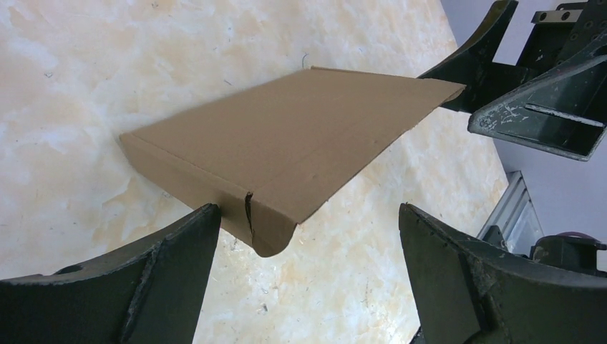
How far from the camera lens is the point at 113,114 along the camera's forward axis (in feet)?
0.73

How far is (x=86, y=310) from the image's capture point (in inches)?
2.38

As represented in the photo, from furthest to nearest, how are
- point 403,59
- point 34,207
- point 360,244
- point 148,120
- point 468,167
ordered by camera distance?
point 468,167, point 403,59, point 360,244, point 148,120, point 34,207

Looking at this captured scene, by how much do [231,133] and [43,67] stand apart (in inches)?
5.30

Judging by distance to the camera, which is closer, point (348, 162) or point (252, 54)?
point (348, 162)

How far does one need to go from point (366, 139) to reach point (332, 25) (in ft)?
0.89

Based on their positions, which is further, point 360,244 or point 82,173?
point 360,244

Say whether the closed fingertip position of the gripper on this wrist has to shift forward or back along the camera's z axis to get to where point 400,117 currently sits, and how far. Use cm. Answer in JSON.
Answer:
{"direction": "forward", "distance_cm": 4.8}

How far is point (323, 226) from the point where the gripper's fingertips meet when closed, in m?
0.18

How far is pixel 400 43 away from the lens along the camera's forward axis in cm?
48.2

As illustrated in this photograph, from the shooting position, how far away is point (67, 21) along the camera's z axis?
215 millimetres

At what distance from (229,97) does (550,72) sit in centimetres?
23.4

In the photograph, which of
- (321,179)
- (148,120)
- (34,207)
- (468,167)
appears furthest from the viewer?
(468,167)

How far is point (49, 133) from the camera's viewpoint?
0.20 m

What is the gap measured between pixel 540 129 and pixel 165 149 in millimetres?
237

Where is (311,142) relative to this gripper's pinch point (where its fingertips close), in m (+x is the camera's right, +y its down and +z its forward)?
(0.001, -0.036, 0.025)

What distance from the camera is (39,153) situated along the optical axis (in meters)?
0.19

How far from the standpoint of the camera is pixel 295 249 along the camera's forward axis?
0.985 ft

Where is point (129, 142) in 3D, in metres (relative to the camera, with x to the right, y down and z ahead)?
(-0.120, -0.020, 0.206)

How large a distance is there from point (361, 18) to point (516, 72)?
23.8 cm

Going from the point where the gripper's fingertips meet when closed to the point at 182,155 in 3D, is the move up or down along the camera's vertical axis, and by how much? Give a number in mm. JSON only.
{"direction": "up", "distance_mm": 28}

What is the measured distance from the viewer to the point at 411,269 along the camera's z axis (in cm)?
13.1

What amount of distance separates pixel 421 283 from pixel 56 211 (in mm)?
218

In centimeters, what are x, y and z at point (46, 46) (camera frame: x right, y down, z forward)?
(-17.6, -8.4, 20.5)

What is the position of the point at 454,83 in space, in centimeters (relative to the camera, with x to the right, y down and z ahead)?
(12.1, -7.3, 25.5)

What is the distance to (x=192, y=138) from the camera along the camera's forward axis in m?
0.20

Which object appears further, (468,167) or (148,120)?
(468,167)
